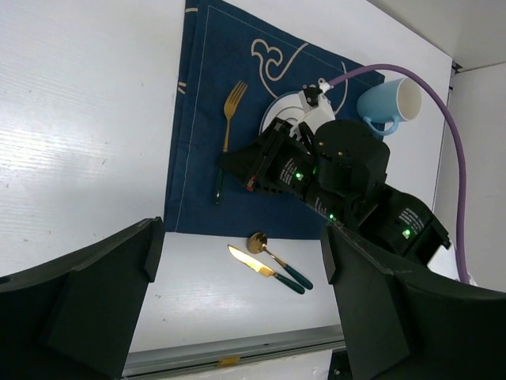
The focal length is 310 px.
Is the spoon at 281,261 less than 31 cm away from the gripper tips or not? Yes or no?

No.

